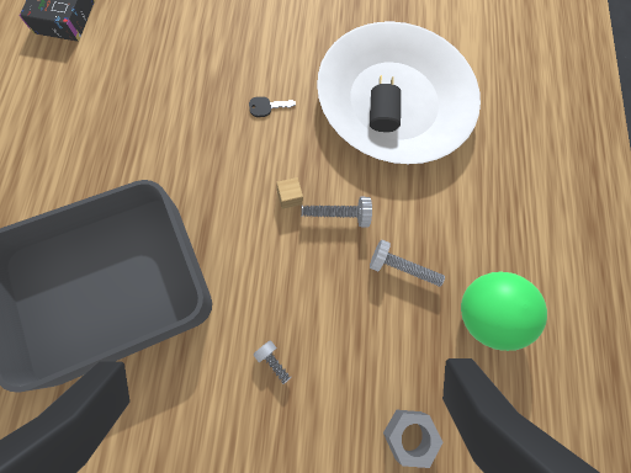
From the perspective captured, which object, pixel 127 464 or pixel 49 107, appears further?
pixel 49 107

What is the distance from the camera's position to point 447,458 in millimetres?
329

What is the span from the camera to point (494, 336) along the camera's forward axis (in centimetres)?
31.1

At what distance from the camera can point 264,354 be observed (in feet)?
1.058

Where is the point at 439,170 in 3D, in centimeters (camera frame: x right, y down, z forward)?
(12.9, -6.9, 40.5)

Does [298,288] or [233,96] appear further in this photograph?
[233,96]

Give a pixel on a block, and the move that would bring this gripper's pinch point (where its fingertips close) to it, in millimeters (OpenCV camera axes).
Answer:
[290, 192], offset (-14, -86, 243)

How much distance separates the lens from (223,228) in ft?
1.211

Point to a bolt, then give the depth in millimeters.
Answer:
[271,360], 328 millimeters

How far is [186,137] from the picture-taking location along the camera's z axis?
0.392 m

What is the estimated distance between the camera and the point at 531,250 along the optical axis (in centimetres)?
38.8

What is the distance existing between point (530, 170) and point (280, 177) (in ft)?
0.874

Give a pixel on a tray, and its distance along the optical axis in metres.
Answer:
[95, 285], 0.342 metres

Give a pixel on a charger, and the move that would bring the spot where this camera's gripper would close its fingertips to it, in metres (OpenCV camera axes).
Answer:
(385, 107), offset (0.078, -0.172, 0.265)

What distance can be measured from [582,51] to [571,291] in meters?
0.298

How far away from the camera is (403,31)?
16.82 inches

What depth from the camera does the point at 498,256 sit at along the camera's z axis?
384 mm

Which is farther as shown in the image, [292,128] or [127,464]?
[292,128]

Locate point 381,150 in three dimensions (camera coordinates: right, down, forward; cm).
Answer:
(6.6, -8.6, 38.7)

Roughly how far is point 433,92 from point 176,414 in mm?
405

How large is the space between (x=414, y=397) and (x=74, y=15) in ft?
1.645

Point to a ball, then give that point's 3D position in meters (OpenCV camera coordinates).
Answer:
(504, 311), at (0.148, 0.058, 0.304)

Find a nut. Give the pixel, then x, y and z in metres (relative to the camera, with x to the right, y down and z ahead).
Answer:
(425, 445), at (0.091, 0.172, 0.320)
